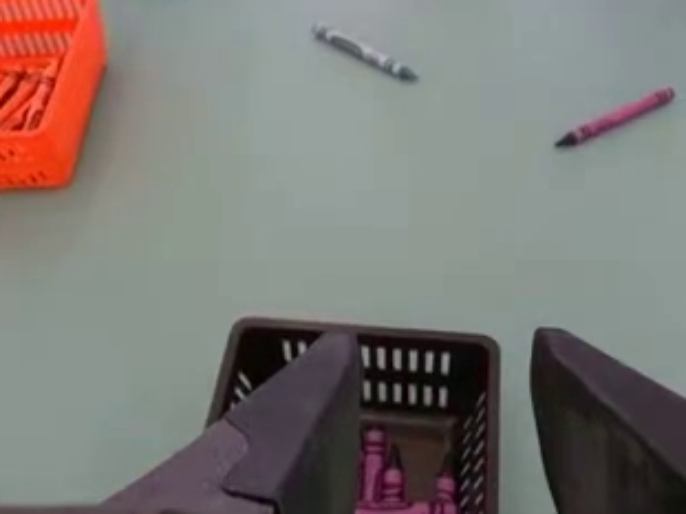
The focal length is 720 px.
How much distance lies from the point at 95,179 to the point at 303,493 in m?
0.43

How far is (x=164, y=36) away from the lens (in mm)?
552

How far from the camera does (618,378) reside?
3.35 inches

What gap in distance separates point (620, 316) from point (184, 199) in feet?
0.88

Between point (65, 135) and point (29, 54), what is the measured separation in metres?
0.10

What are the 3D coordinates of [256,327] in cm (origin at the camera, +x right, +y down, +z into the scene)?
(-3.6, 3.0, 30.9)

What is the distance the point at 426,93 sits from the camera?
0.50 m

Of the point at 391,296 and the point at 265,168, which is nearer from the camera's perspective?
the point at 391,296

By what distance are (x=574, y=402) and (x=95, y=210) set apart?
1.334 feet

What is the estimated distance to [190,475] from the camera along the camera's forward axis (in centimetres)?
6.5

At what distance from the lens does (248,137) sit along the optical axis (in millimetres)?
481

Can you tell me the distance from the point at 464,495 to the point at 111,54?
0.42m

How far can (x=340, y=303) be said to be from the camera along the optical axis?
15.51 inches

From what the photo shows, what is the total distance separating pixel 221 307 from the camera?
1.304 feet

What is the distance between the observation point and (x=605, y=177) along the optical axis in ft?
1.45

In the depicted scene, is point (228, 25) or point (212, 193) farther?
point (228, 25)

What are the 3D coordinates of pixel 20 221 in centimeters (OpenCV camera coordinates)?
(-19.6, -2.2, 44.3)

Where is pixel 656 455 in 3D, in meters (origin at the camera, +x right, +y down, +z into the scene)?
(0.030, 0.019, 0.066)

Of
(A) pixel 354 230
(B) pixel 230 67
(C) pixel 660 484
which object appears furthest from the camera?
(B) pixel 230 67

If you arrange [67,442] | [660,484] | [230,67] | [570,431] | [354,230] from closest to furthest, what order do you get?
[660,484], [570,431], [67,442], [354,230], [230,67]

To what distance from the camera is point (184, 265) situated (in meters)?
0.42

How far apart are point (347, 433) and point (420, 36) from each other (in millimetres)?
486

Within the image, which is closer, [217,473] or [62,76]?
[217,473]
